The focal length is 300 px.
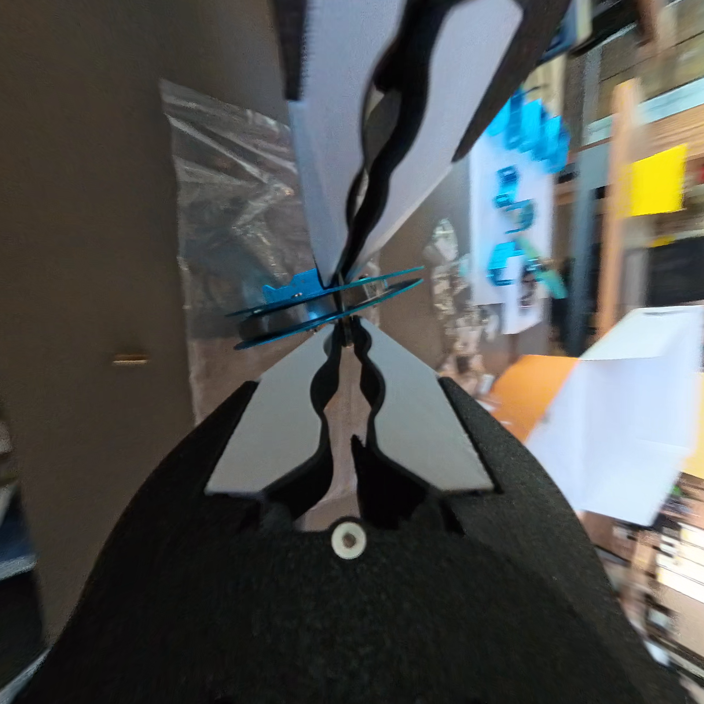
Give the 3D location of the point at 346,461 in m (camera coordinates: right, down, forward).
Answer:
(-0.005, 0.104, 0.283)

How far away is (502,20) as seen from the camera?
0.278ft

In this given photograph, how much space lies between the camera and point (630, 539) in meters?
4.394

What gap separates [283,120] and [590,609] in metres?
0.283

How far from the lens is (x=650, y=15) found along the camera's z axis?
1.121 meters

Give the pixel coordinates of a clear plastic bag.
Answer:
(236, 190)

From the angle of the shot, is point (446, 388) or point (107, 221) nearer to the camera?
point (446, 388)

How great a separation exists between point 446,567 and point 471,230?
42.0 cm

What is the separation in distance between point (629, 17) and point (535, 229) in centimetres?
169.8

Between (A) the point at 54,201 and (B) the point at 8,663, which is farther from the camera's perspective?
(B) the point at 8,663

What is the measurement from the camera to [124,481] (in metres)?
0.174

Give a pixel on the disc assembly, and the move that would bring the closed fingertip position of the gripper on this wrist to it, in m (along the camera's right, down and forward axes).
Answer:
[274, 309], offset (-0.032, -0.003, -0.026)

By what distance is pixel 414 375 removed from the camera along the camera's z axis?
96 mm

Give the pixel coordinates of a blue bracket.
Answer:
(293, 289)

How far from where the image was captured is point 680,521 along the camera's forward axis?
16.012 feet

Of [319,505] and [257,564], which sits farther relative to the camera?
[319,505]

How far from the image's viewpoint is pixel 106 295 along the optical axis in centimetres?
16.1

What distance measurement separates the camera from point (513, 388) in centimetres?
44.5

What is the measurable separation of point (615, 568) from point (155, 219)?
5654mm

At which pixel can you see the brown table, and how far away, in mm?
[76, 228], 151 mm

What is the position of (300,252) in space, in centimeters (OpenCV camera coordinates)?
(-4.1, -7.9, 23.3)
